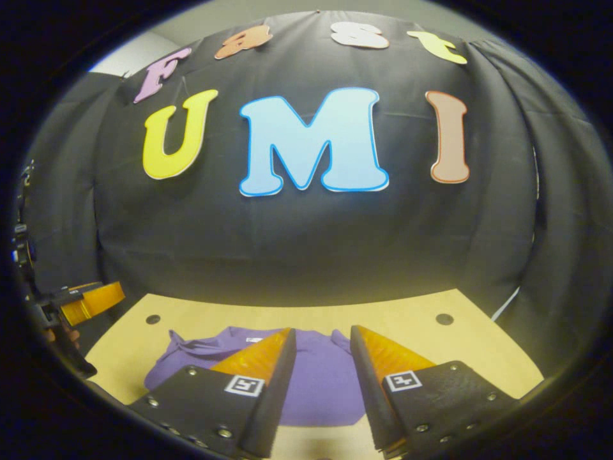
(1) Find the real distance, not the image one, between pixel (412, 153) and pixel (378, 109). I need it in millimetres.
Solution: 152 millimetres
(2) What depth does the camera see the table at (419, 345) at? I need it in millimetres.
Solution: 343 millimetres
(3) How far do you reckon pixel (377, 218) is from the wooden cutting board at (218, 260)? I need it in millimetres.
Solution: no wooden cutting board in this image
